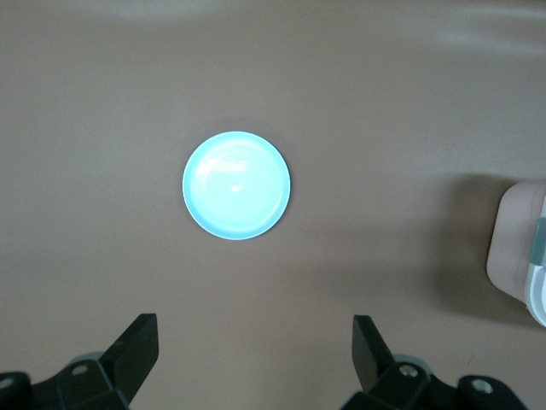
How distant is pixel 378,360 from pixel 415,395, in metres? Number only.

0.02

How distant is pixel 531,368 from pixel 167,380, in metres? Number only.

0.67

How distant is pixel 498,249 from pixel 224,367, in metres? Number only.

0.52

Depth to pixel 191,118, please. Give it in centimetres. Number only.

58

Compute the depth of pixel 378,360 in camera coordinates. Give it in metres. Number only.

0.11

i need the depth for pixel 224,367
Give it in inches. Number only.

24

